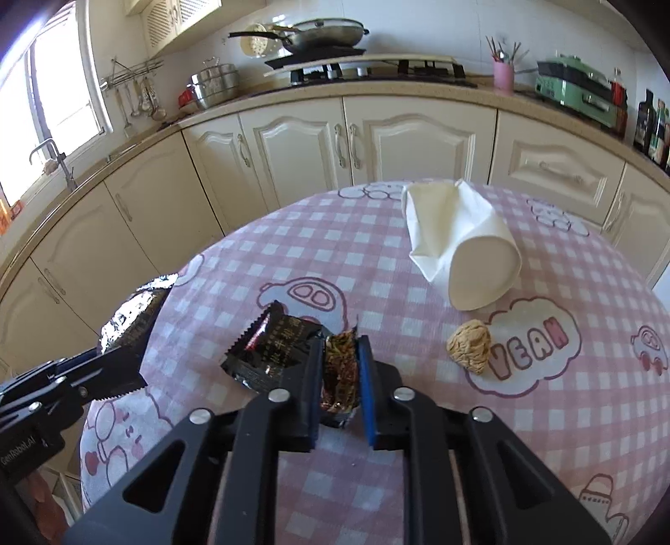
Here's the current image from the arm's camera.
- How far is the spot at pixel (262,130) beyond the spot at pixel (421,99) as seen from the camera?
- approx. 25.8 cm
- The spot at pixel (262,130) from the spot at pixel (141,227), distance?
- approx. 65.9 cm
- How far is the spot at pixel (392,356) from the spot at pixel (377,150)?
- approx. 66.2 cm
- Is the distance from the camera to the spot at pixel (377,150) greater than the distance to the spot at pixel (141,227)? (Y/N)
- N
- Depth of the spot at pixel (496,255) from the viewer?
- approx. 12.0 cm
